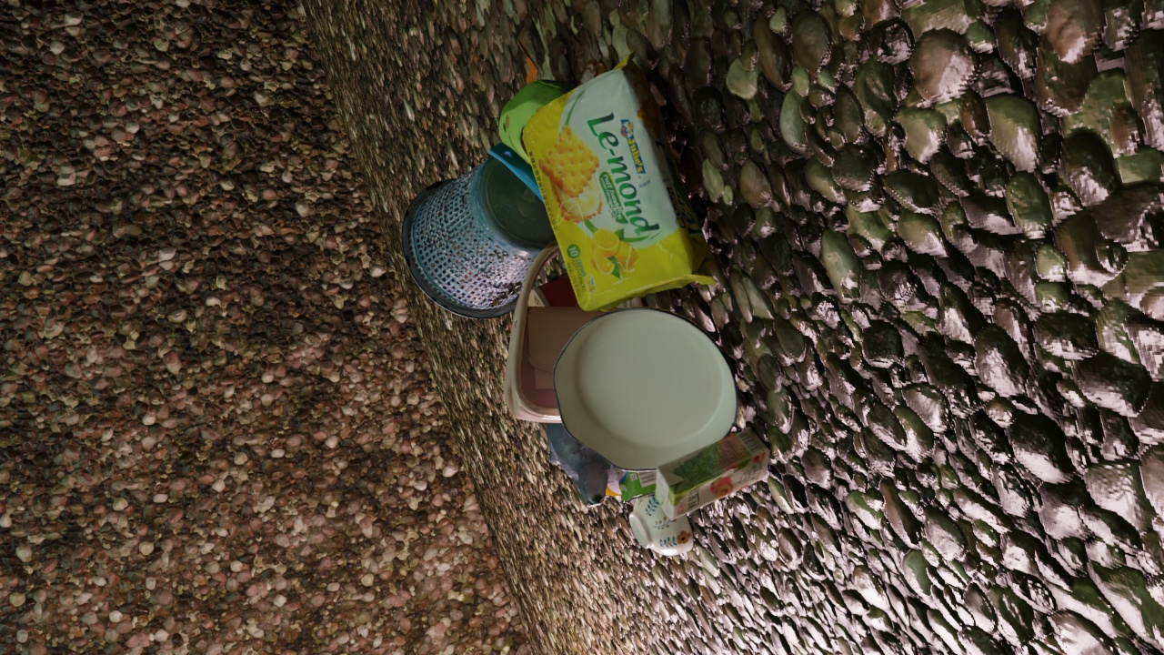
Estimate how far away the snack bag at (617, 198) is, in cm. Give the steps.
Edge pixels: (574, 88), (650, 294)
True span ≈ 23.0 cm
Apparent span = sqrt((650 - 574)^2 + (294 - 88)^2) = 220 px
Focal length ≈ 830 px
Distance from the camera = focal length * true span / apparent span = 830 * 23.0 / 220 = 86.8 cm
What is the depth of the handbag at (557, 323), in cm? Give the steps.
Edge pixels: (557, 245), (542, 423)
True span ≈ 22.2 cm
Apparent span = sqrt((557 - 542)^2 + (423 - 245)^2) = 179 px
Distance from the camera = focal length * true span / apparent span = 830 * 22.2 / 179 = 102.9 cm
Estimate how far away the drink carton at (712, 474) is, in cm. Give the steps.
Edge pixels: (656, 499), (767, 447)
True span ≈ 13.2 cm
Apparent span = sqrt((767 - 656)^2 + (499 - 447)^2) = 123 px
Distance from the camera = focal length * true span / apparent span = 830 * 13.2 / 123 = 89.1 cm
